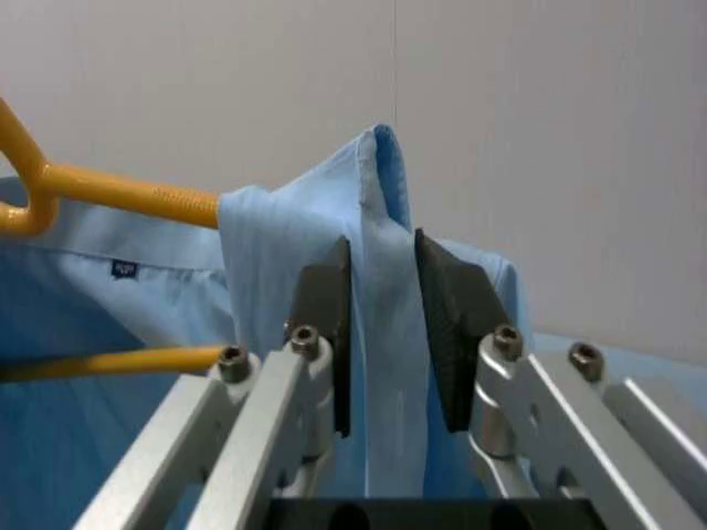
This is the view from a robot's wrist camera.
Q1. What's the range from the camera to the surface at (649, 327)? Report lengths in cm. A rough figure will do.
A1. Somewhere near 44 cm.

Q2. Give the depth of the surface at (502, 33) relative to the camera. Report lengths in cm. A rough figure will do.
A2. About 49 cm.

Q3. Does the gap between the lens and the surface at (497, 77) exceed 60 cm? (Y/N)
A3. N

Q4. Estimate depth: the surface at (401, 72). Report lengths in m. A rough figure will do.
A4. Close to 0.57 m.

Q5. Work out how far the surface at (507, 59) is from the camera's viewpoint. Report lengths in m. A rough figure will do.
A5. The camera is 0.49 m from the surface at (507, 59).

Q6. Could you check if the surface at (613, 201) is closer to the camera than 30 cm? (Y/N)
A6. N

